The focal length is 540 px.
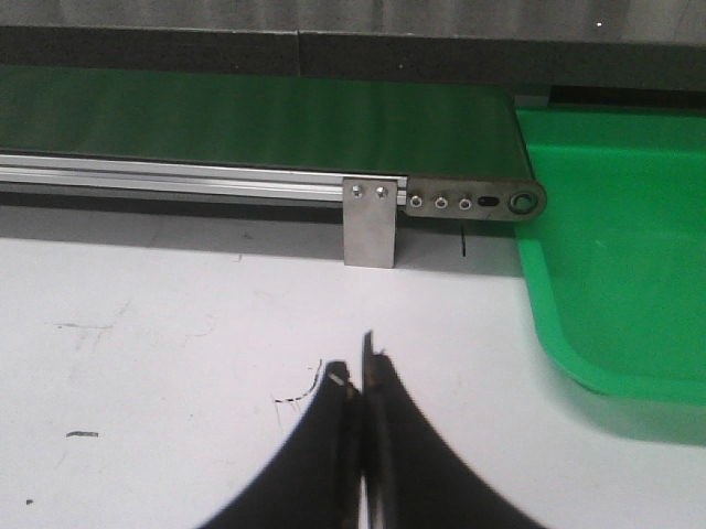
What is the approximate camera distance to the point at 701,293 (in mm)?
341

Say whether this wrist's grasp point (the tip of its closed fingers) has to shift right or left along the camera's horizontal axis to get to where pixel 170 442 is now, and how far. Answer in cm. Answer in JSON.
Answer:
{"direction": "left", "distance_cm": 8.9}

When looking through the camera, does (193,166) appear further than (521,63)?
No

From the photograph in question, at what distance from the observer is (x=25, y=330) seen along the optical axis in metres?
0.322

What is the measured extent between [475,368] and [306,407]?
94mm

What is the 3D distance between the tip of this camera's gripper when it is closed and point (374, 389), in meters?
0.022

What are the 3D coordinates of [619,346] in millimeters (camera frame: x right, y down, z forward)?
(152, 53, 309)

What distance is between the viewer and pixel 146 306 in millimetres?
338

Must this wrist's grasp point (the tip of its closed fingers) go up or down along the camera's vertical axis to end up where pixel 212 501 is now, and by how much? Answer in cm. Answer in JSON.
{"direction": "down", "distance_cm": 7.7}

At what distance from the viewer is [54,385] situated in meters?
0.290

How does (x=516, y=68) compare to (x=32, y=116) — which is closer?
(x=32, y=116)

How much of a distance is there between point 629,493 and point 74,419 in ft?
0.863

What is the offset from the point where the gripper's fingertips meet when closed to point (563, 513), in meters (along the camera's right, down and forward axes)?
(0.088, 0.080, 0.117)

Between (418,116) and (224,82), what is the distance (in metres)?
0.162

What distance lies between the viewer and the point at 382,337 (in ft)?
1.036

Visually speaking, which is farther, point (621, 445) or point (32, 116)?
point (32, 116)

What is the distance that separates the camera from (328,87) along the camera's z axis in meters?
0.431

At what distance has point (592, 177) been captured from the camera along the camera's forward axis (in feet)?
1.509

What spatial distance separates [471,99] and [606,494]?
28.1cm

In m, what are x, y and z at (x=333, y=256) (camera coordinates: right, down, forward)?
(-0.011, 0.003, 0.376)

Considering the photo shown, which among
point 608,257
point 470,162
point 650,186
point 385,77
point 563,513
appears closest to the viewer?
point 563,513

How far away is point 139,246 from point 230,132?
0.104 meters

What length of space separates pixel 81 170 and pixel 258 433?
20.8 centimetres

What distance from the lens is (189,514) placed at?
9.25 inches

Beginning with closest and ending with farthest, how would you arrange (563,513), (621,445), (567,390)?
(563,513)
(621,445)
(567,390)

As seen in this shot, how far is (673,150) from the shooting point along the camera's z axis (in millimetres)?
488

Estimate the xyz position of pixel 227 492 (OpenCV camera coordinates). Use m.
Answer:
(-0.054, 0.107, 0.243)
